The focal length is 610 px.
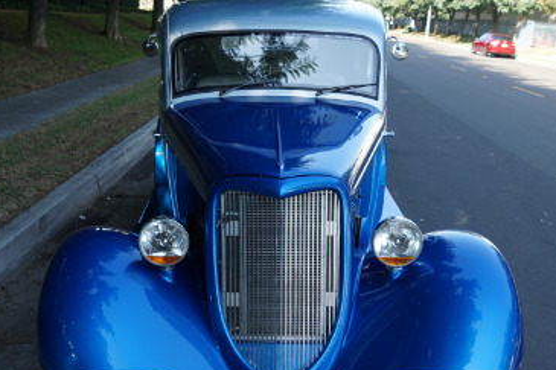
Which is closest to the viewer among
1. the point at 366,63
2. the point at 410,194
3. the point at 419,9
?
the point at 366,63

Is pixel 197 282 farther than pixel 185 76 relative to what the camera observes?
No

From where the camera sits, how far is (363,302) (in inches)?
114

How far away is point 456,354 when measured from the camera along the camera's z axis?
259cm

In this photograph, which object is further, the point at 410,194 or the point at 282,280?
the point at 410,194

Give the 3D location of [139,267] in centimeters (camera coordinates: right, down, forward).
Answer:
(-66, 39, 288)

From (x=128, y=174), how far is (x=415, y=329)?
5464 millimetres

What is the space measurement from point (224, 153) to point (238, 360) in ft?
3.35

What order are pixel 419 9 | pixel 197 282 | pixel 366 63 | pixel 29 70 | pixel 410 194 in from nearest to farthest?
pixel 197 282, pixel 366 63, pixel 410 194, pixel 29 70, pixel 419 9

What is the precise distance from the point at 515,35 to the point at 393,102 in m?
43.1

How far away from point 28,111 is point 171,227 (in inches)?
319

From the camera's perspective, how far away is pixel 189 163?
10.9 ft

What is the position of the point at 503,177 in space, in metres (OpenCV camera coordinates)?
(2.83, -0.09, 7.76)

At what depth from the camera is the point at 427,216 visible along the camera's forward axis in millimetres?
6014

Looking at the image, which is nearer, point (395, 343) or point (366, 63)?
point (395, 343)

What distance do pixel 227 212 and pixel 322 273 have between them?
0.51 m

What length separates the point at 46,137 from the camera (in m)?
8.01

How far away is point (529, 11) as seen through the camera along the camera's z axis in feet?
161

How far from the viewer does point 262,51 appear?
4265 millimetres

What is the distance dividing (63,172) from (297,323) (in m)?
4.45

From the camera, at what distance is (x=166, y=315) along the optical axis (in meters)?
2.69

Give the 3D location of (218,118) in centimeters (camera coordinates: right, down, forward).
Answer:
(-34, -38, 356)

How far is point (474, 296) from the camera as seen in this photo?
278 centimetres
